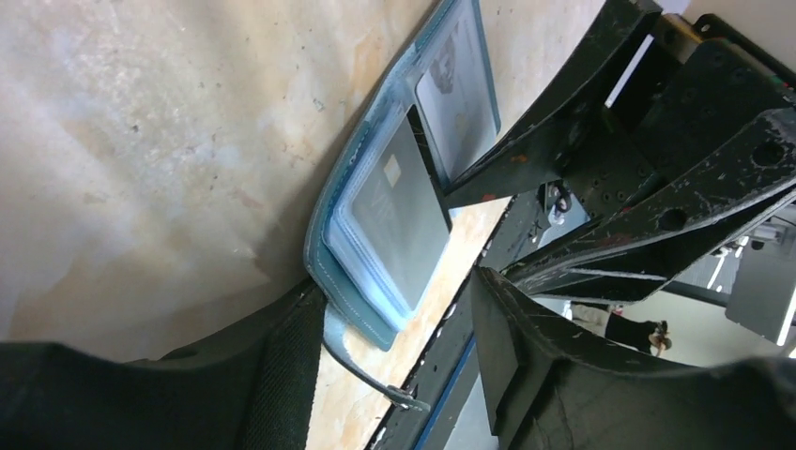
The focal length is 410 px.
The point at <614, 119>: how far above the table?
75 mm.
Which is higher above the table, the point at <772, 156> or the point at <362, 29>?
The point at <772, 156>.
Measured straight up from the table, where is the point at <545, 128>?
50 mm.
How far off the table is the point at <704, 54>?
103 mm.
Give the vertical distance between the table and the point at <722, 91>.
112 mm.
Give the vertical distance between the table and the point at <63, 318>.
0 mm.
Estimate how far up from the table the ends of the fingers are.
28 mm.
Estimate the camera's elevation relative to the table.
96 mm.
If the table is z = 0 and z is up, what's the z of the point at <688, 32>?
96 mm.
